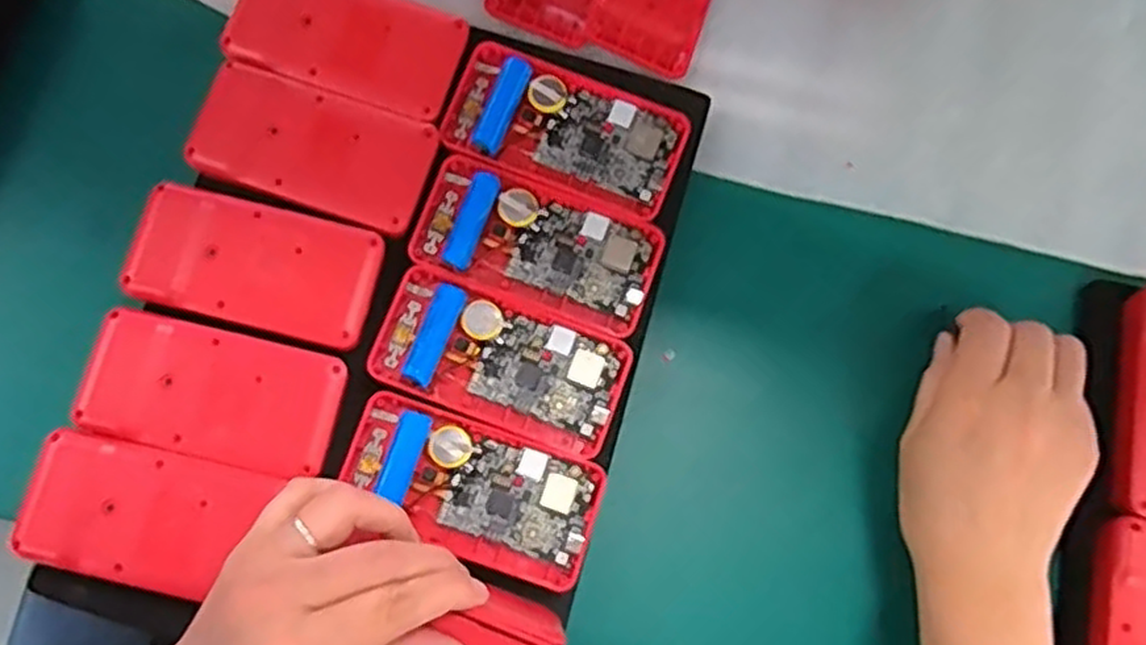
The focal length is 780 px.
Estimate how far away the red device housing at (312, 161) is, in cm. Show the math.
Endpoints: (200, 113), (424, 187)
Actual size ≈ 12.0 cm
Apparent size = √((424 - 200)² + (187 - 113)²) = 236 px
Depth = focal length · actual size / apparent size = 780 · 12.0 / 236 = 39.7 cm
